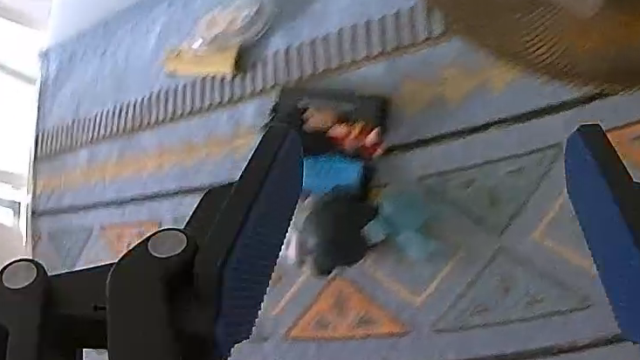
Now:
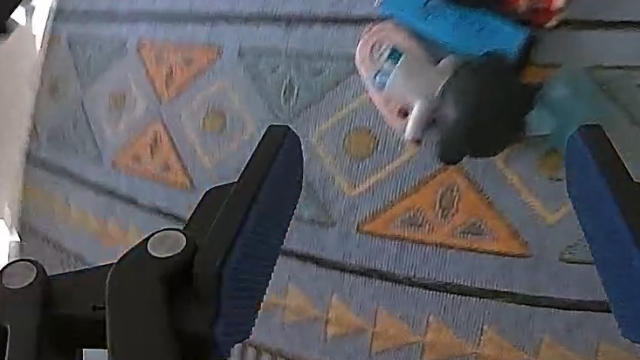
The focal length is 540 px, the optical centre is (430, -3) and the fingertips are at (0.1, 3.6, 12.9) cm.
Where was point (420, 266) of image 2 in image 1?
[337, 356]
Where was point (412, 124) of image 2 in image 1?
[293, 252]
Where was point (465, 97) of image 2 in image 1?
[322, 226]
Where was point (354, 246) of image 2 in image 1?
[286, 351]
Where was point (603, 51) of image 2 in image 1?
[425, 164]
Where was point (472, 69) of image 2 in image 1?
[325, 202]
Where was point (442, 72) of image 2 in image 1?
[305, 210]
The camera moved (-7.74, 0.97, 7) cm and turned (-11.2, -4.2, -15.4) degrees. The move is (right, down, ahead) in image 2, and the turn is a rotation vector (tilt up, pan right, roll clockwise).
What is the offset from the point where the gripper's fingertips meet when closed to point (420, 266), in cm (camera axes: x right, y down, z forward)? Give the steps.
Match in image 1: (337, 356)
Lens distortion: too large to triangulate
Estimated depth ≈ 23.2 cm
Right of the camera ≈ -0.4 cm
Down from the camera ≈ 12.6 cm
Offset = (right, down, depth) − fingertips = (-0.4, 12.6, 23.2) − (0.1, 3.6, 12.9) = (-0.5, 9.0, 10.3) cm
Would the fingertips close on that exact spot? no
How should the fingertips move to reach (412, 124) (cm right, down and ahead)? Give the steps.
Match in image 1: (293, 252)
Lens distortion: too large to triangulate
Estimated depth ≈ 23.1 cm
Right of the camera = (x − centre x) × depth ÷ focal length = (412 − 430) × 23.1 ÷ 540 = -0.8 cm
Down from the camera = (y − centre y) × depth ÷ focal length = (124 − (-3)) × 23.1 ÷ 540 = 5.4 cm
Offset = (right, down, depth) − fingertips = (-0.8, 5.4, 23.1) − (0.1, 3.6, 12.9) = (-0.9, 1.8, 10.2) cm
Would the fingertips close on that exact spot? no
